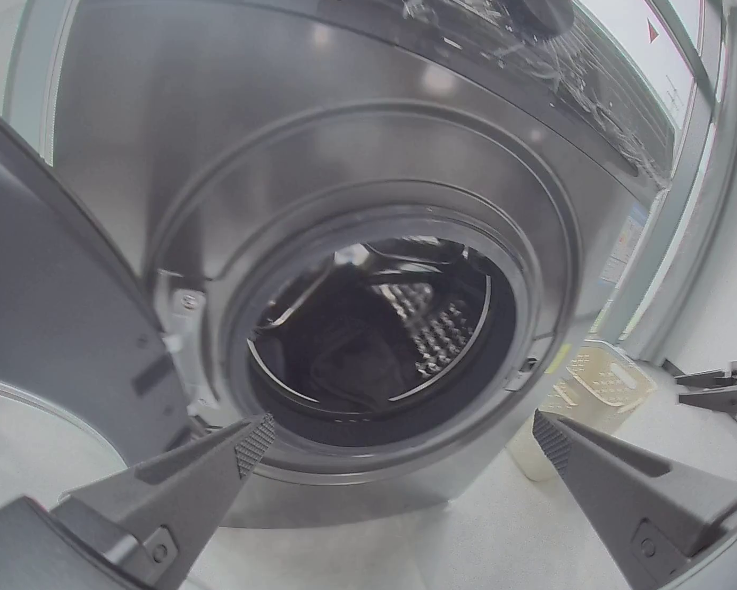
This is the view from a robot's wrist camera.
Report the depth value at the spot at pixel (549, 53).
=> About 12.5 cm.
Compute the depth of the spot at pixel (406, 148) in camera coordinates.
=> About 16.1 cm.
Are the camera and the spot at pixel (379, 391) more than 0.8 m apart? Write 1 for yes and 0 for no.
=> 0
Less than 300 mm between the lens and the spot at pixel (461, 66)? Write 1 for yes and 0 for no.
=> 1
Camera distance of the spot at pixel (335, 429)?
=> About 34.9 cm.
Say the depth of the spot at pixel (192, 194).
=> About 14.7 cm.
